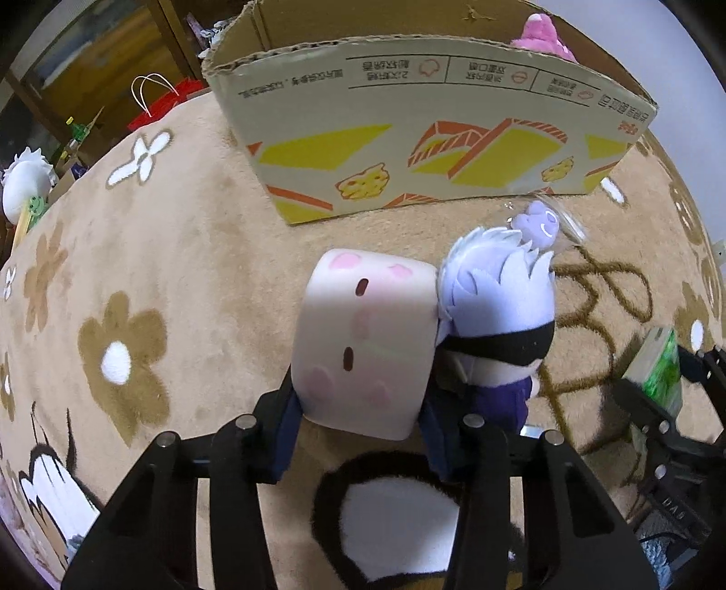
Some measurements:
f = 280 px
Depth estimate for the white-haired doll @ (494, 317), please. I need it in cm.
9.4 cm
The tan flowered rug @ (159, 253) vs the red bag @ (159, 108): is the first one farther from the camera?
Nope
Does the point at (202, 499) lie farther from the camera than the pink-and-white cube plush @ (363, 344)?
Yep
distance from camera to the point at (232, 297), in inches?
6.1 in
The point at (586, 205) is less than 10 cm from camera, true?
Nope
